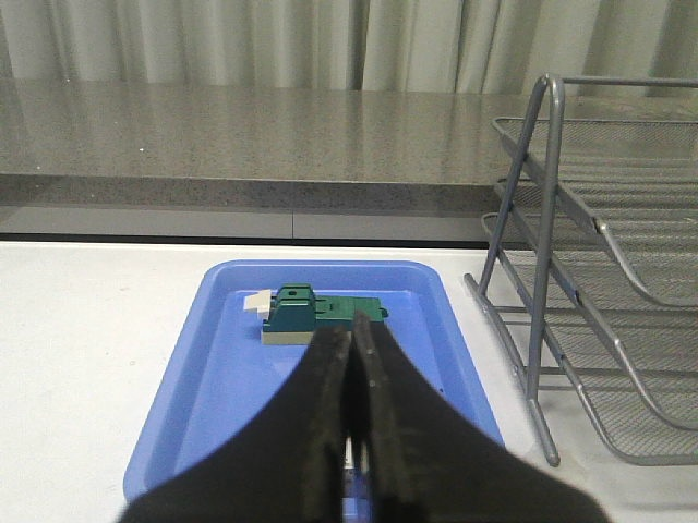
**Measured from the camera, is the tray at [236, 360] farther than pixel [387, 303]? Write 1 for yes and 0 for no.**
0

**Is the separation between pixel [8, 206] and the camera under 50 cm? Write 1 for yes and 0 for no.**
0

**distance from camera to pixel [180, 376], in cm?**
44.8 cm

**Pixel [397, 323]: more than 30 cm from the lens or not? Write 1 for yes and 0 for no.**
1

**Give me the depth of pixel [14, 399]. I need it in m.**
0.457 m

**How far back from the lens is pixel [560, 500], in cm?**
5.9 cm

